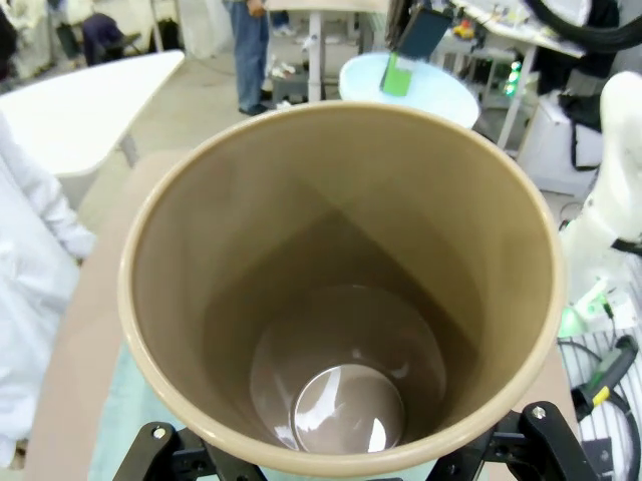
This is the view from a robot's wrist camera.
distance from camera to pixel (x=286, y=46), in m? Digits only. 3.16
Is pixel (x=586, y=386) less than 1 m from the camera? Yep
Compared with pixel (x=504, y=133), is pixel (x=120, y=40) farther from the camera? Yep
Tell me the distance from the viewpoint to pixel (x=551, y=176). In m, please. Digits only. 1.78
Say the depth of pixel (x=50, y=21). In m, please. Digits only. 2.78
